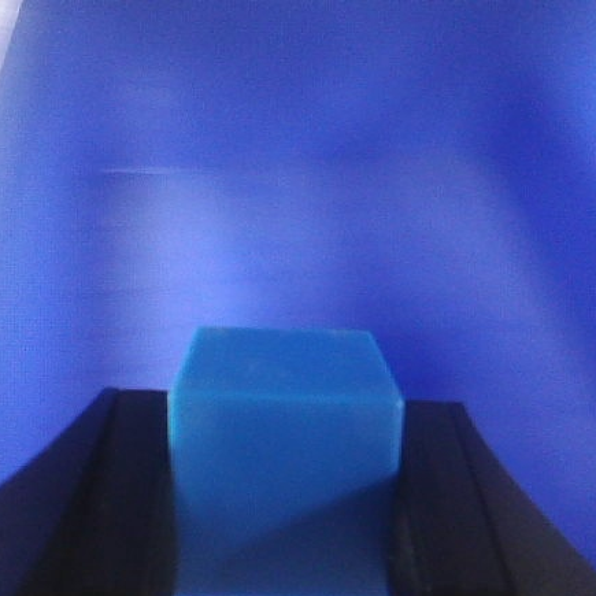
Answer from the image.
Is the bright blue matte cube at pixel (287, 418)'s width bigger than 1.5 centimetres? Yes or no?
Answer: Yes.
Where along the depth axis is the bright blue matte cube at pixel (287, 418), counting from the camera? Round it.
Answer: About 0.10 metres.
